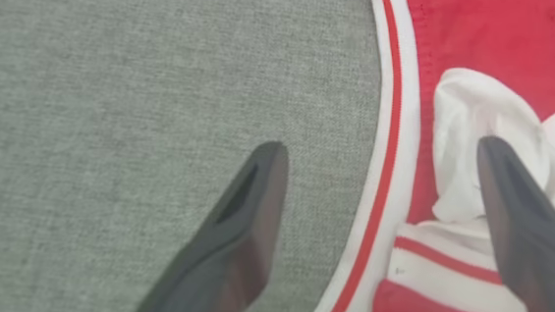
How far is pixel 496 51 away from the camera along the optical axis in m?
0.18

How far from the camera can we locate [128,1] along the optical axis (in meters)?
0.20

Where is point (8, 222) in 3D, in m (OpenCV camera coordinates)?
(-0.075, 0.018, 0.162)

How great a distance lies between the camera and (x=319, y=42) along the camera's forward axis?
18.6 centimetres

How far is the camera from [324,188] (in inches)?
6.38

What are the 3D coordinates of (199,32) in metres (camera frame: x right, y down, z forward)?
(-0.028, -0.046, 0.188)

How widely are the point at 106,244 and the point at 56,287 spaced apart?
0.02 m

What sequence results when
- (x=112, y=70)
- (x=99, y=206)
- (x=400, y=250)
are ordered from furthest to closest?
(x=112, y=70) → (x=99, y=206) → (x=400, y=250)

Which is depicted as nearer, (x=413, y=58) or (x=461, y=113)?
(x=461, y=113)

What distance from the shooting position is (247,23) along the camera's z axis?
0.625 ft

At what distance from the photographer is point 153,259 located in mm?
155

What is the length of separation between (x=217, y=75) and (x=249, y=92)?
1.3 cm

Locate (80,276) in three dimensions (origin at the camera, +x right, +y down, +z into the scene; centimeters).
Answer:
(-5.3, 3.3, 15.4)

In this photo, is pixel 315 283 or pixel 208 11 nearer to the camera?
pixel 315 283

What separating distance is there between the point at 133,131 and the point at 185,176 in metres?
0.02

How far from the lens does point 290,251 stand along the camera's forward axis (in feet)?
0.51

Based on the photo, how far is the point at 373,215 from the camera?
0.509 feet

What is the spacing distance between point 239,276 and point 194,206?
8.0cm

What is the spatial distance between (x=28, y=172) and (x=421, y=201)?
0.12 metres

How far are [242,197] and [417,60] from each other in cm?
11.1

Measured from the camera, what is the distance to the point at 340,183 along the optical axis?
163mm

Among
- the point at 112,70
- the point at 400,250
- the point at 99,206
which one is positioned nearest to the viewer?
the point at 400,250

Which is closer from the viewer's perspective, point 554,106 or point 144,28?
point 554,106
